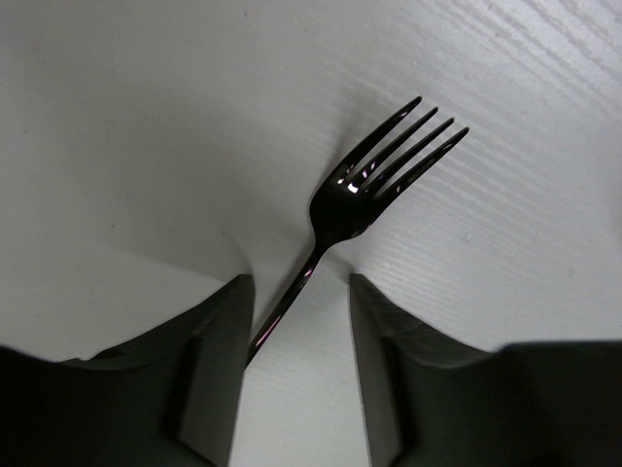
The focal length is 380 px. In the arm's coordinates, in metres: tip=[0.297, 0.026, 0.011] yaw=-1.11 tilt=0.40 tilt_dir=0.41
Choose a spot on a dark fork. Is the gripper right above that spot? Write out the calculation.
Dark fork: pixel (348, 201)
Spot straight below the gripper: (298, 280)
Error right in the image ≈ 0.018 m
Error up in the image ≈ 0.034 m
Image right, in the arm's axes = (cos(yaw), sin(yaw)) = (cos(-1.11), sin(-1.11)) = (0.445, -0.896)
Image up, in the arm's axes = (-sin(yaw), cos(yaw)) = (0.896, 0.445)
Move = error right · image right + error up · image up = 0.018 · (0.445, -0.896) + 0.034 · (0.896, 0.445) = (0.038, -0.001) m
Goal = tip + move = (0.297, 0.026) + (0.038, -0.001) = (0.335, 0.025) m
Length of the move = √(0.038² + (-0.001)²) = 0.038 m
Lined up (within 0.02 m)? 0.038 ≥ 0.02, so no
